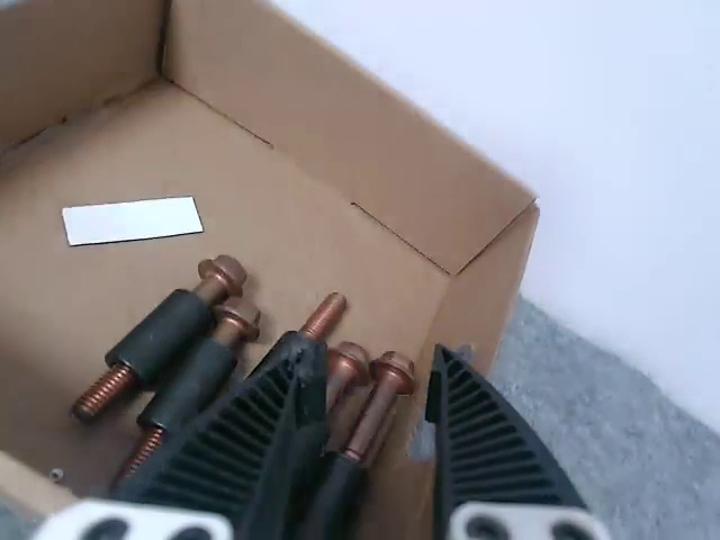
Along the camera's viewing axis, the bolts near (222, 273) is 19.5 cm out.
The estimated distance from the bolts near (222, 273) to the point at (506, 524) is 14.8 cm.
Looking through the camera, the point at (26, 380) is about 16.4 cm away.
